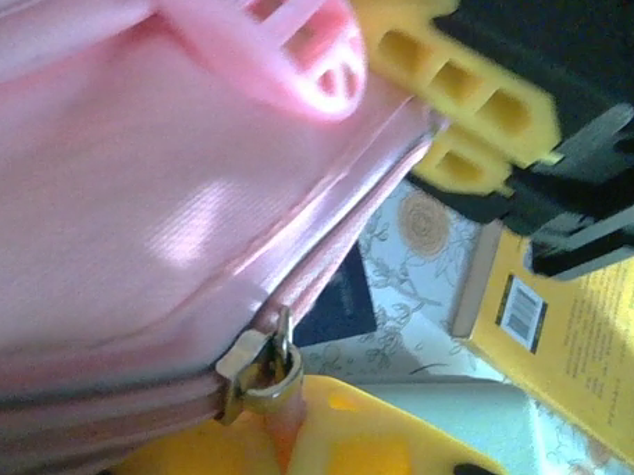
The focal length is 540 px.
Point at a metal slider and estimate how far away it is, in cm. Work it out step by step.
Pixel: (262, 368)
Edges: (245, 331), (266, 413)
Apparent size = sqrt((266 - 245)^2 + (413 - 331)^2) = 85 px
Real size: about 1.2 cm
Depth = focal length * real size / apparent size = 540 * 1.2 / 85 = 7.6 cm
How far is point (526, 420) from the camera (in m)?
0.252
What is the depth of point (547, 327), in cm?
32.4
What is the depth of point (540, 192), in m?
0.117
